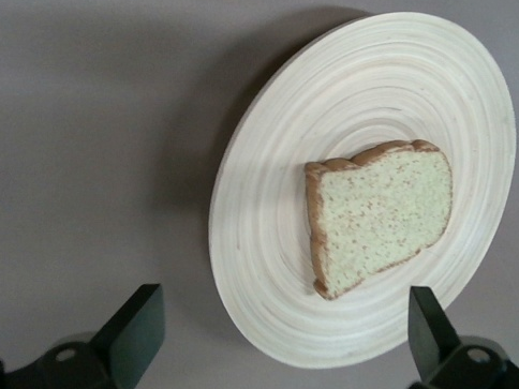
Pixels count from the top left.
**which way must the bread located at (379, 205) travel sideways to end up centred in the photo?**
Left

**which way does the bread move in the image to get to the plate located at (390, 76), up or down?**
Up

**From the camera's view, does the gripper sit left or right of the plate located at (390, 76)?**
Left

